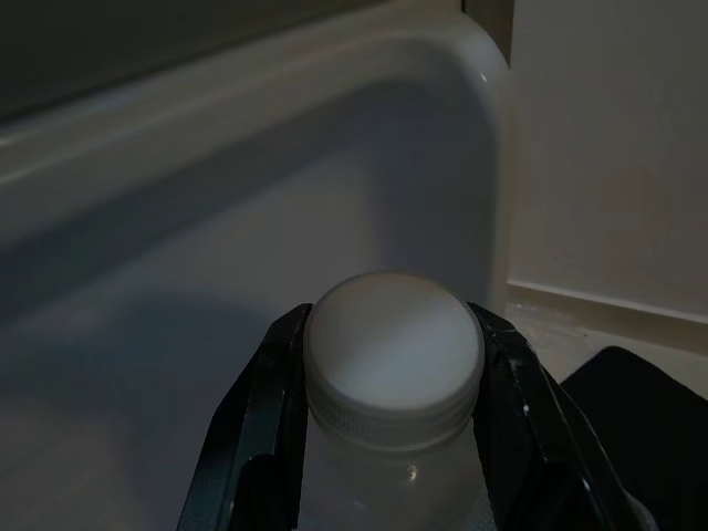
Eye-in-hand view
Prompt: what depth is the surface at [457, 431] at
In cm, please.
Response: Around 8.3 cm.

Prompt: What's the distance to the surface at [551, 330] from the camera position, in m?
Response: Maybe 0.897 m.

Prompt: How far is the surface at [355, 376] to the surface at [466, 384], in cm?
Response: approx 2.0 cm

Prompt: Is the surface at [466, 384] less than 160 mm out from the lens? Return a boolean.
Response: True

